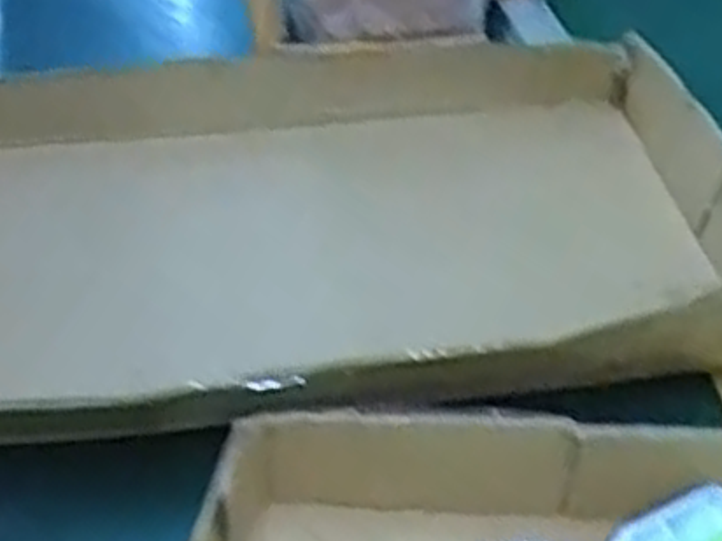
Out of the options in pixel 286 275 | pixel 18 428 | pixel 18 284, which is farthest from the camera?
pixel 286 275

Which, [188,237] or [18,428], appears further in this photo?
[188,237]

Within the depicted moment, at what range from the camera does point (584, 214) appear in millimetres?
881

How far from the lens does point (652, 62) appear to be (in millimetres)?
777

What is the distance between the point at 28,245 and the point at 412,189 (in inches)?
10.64

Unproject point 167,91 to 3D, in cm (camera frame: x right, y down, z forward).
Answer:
(-13.3, -12.2, 83.6)

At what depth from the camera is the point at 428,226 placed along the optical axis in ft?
2.911

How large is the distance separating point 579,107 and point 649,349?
0.945 feet

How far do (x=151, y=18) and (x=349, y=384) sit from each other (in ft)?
2.681

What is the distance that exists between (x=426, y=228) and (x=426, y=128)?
75 millimetres

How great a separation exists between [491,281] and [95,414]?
0.395 m

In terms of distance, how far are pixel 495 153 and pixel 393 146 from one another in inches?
2.84

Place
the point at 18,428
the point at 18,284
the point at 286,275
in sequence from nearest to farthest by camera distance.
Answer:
the point at 18,428
the point at 18,284
the point at 286,275

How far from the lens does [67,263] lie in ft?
2.621

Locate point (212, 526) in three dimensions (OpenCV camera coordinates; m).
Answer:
(-0.061, 0.104, 0.503)

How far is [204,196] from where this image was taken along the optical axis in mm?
827

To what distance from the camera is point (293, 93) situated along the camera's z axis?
0.872 meters

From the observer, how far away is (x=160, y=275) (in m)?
0.838

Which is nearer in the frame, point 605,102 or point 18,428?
point 18,428

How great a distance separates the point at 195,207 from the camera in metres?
0.829

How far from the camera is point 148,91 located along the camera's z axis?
0.829m

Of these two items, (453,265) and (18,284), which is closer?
(18,284)

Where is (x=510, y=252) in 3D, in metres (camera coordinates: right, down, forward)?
(0.107, -0.013, 0.895)
